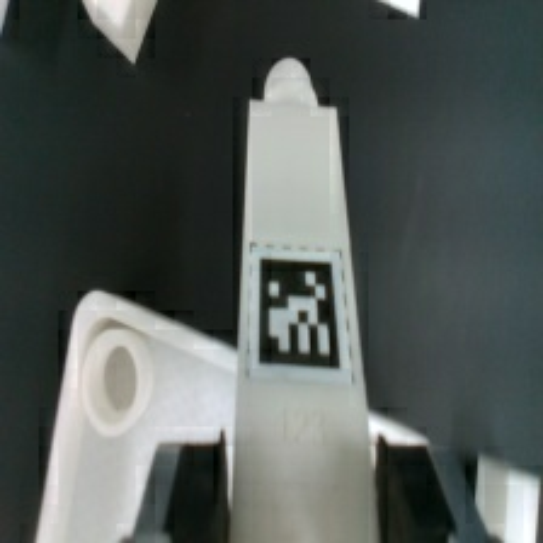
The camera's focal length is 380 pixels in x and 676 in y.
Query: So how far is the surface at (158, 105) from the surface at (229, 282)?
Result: 3.1 inches
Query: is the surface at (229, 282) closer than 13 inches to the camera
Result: Yes
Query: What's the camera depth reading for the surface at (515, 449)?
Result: 10.2 inches
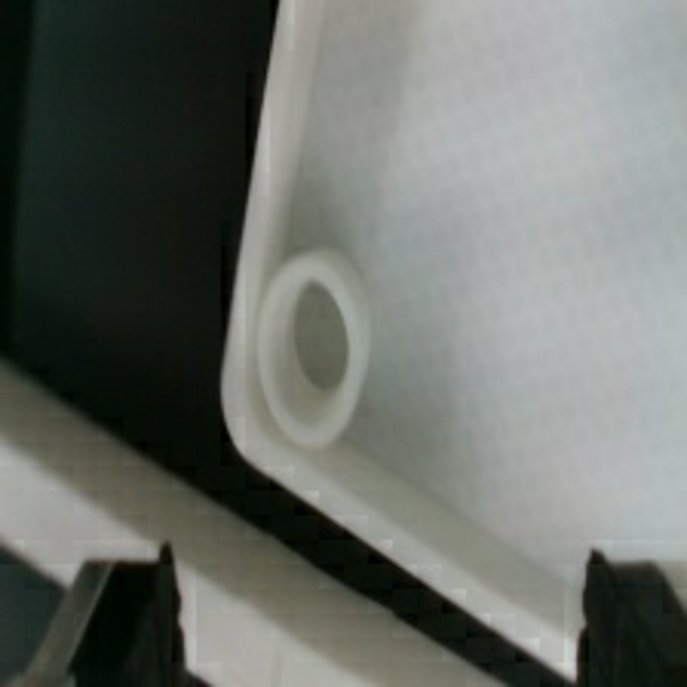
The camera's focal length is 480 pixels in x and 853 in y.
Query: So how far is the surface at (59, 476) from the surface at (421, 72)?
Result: 6.0 inches
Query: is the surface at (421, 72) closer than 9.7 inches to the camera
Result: Yes
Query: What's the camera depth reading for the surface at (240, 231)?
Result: 7.1 inches
